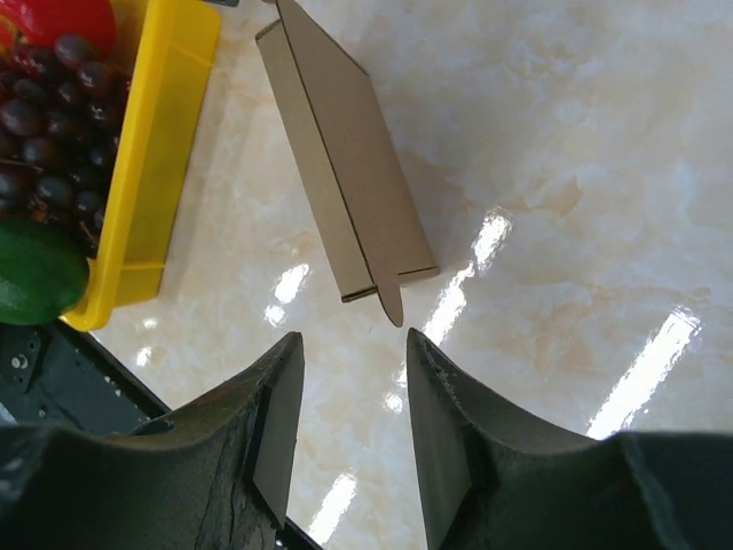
> Quick check: how far is the paper box near (345, 172) from the point at (726, 201)? No need to be exact.
Around 0.18 metres, point to point.
> Quick check: how far is the point at (191, 274) from the point at (325, 512)? No need to be exact.
Around 0.20 metres, point to point.
> Quick check: how far is the point at (273, 159) from the point at (117, 207)? No need to be exact.
Around 0.10 metres, point to point.
> Quick check: how far is the point at (460, 359) from the point at (164, 183)? No need to be exact.
Around 0.24 metres, point to point.
> Quick one: the point at (460, 359) or the paper box near (345, 172), which is farther out from the camera?
The point at (460, 359) is the farther one.
> does the camera sit more than 0.7 metres from the point at (164, 183)
Return a boolean.
false
> What's the z-distance of the point at (191, 274) from the camera? No need to be exact.
About 0.34 metres.
> the point at (726, 201) vs the point at (273, 159), which is further away
The point at (273, 159) is the farther one.
